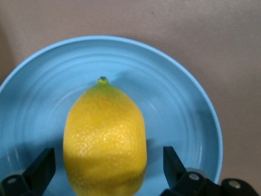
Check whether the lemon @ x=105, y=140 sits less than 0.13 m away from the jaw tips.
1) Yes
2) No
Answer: 1)
